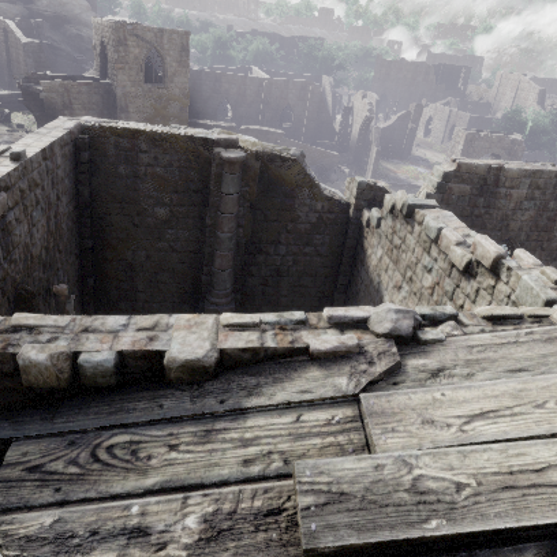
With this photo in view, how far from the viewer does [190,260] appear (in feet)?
49.2

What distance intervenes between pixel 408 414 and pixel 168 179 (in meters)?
11.0

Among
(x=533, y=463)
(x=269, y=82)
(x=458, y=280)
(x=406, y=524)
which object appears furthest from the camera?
(x=269, y=82)

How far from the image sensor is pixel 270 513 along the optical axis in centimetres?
399

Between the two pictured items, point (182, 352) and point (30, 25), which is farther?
point (30, 25)

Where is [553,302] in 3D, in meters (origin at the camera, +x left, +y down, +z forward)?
(-3.95, 0.31, 6.24)

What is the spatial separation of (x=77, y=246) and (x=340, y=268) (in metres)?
8.66

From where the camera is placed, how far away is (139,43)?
31.4 metres

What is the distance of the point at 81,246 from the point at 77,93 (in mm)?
24132

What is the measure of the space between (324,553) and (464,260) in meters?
6.24

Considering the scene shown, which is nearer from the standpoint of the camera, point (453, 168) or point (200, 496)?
point (200, 496)

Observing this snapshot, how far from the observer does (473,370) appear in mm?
4880

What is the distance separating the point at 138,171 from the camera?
13120 mm

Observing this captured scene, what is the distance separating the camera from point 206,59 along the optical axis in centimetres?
7493

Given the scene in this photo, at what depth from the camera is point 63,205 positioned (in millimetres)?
11842

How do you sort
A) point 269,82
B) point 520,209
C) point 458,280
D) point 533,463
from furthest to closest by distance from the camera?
point 269,82
point 520,209
point 458,280
point 533,463

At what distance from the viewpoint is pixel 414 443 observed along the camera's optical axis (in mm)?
4225

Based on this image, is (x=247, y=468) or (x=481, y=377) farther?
(x=481, y=377)

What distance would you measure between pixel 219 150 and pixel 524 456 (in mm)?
11101

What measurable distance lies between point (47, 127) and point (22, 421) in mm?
9399

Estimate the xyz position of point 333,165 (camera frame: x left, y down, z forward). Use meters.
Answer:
(-5.81, -11.93, 44.22)

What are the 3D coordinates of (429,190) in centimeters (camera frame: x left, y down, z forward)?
(-534, -317, 1496)

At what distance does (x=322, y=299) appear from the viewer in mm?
16463
